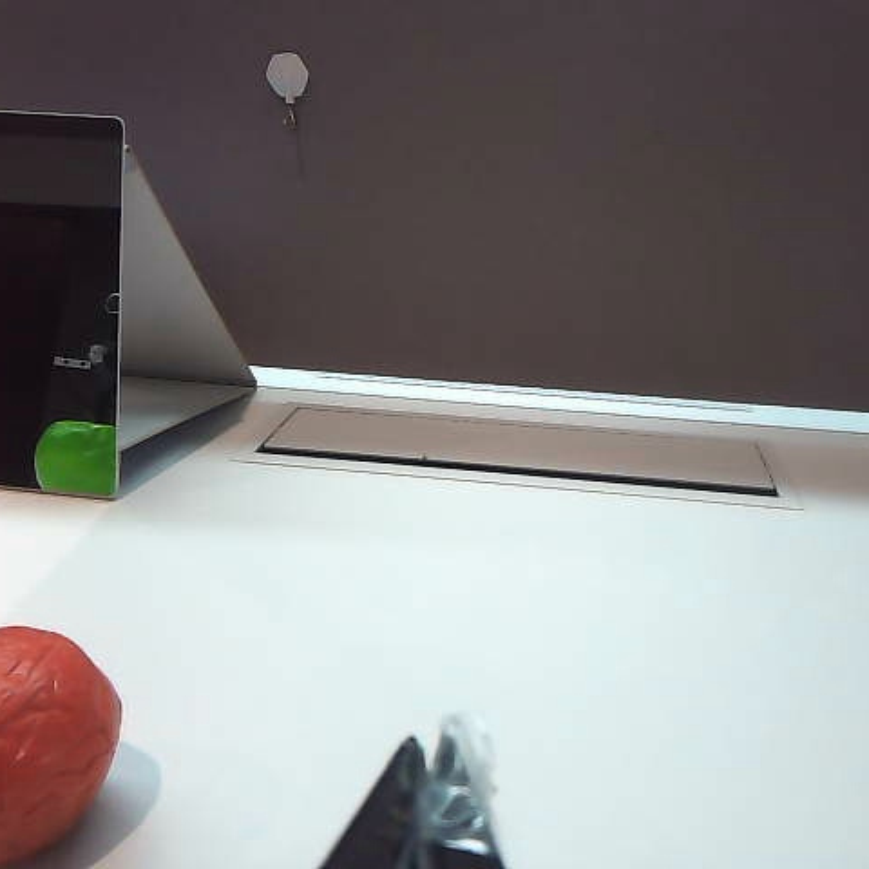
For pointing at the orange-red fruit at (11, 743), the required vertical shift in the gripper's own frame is down.
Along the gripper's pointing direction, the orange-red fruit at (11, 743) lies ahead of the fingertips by 103 millimeters.
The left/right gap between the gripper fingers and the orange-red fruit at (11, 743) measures 149 millimeters to the left.
